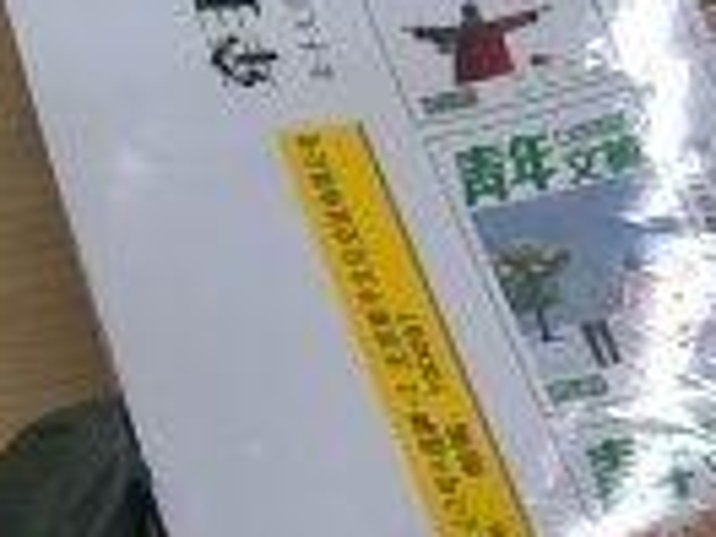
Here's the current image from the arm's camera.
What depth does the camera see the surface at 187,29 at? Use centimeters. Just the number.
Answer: 12.4
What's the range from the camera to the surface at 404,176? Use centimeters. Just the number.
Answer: 11.8
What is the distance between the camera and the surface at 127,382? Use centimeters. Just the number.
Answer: 9.4
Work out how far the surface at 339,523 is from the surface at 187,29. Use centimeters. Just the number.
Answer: 5.7
